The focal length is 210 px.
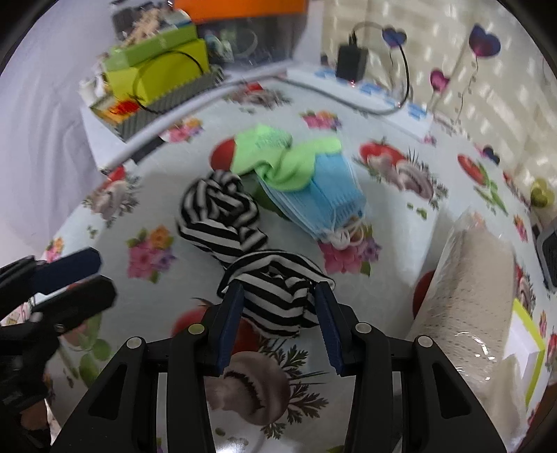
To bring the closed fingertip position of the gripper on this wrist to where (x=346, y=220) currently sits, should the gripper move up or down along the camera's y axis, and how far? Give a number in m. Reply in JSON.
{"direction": "up", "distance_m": 0.046}

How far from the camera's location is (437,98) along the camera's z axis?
25.8cm

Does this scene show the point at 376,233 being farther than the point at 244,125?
No

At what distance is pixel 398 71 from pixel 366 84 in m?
0.100

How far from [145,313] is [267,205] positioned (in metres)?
0.139

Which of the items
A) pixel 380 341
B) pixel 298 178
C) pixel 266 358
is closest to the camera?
pixel 380 341

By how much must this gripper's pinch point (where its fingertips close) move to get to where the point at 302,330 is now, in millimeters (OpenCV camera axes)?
(16, 30, 6)

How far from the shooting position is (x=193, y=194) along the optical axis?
147 mm

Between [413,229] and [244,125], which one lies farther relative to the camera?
[244,125]

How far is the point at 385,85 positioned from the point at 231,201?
0.416 metres

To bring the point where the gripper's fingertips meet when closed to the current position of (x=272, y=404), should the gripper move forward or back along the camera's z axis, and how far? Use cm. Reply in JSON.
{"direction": "back", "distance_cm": 1.9}

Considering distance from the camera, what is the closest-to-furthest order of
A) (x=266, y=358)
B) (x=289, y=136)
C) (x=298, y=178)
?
1. (x=266, y=358)
2. (x=298, y=178)
3. (x=289, y=136)

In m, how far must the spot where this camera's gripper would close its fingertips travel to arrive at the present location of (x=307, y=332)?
0.037

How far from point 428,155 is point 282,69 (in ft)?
1.166

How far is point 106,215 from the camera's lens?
0.186m

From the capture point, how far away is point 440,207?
0.600ft

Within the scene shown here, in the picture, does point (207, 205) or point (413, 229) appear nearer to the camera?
point (207, 205)

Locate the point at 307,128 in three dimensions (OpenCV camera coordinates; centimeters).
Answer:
(3.7, -12.9, 23.8)

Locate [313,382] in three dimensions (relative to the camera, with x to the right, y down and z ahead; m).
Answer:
(0.024, 0.100, 0.117)

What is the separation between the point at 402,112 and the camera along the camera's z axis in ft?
0.767

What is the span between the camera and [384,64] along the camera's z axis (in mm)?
277

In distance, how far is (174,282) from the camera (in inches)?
5.99

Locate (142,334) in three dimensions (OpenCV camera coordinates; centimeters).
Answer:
(-10.6, 7.9, 13.1)

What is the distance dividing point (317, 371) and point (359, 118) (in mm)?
301

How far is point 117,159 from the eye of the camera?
237 millimetres

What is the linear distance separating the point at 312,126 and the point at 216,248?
0.195m

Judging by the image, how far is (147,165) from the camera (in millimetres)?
218
